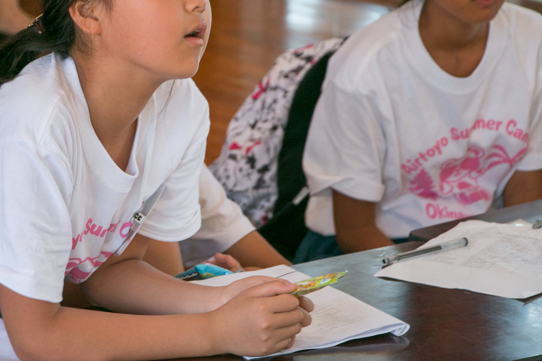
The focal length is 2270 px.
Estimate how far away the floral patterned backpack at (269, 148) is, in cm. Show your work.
Edges: (336, 37), (290, 259)
Real span parallel to the image plane ≈ 32.2 cm
Span in the image = sqrt((336 - 290)^2 + (259 - 37)^2) = 227 px
Distance from the camera = focal length * real span / span in the image = 2270 * 32.2 / 227 = 322.0 cm
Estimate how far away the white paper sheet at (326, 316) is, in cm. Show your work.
Edges: (193, 281), (408, 328)
Real span parallel to the image plane ≈ 23.9 cm
Span in the image = sqrt((408 - 193)^2 + (328 - 281)^2) = 220 px
Distance from the camera = focal length * real span / span in the image = 2270 * 23.9 / 220 = 246.6 cm
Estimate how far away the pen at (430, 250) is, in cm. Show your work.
Edges: (382, 262), (467, 240)
Real span parallel to the image plane ≈ 10.1 cm
Span in the image = sqrt((467 - 382)^2 + (262 - 240)^2) = 88 px
Distance from the camera = focal length * real span / span in the image = 2270 * 10.1 / 88 = 260.5 cm
